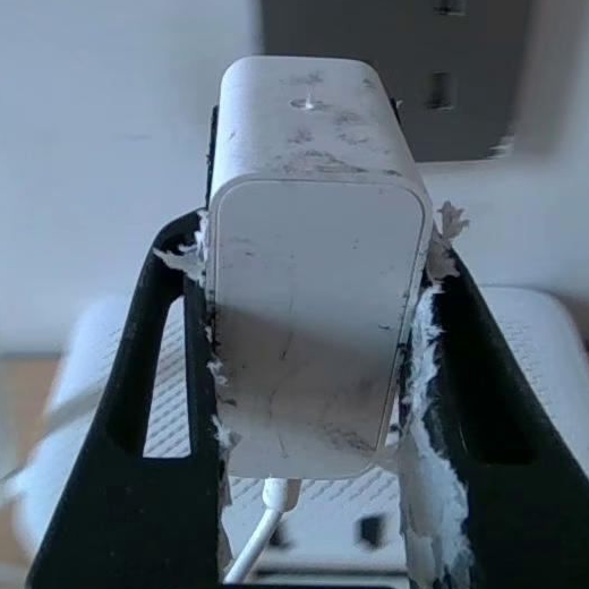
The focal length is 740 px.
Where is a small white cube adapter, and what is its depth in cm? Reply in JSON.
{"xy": [316, 238], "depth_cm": 9.7}
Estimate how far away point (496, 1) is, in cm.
23.0
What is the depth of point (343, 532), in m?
0.225
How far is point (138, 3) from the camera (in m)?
0.240
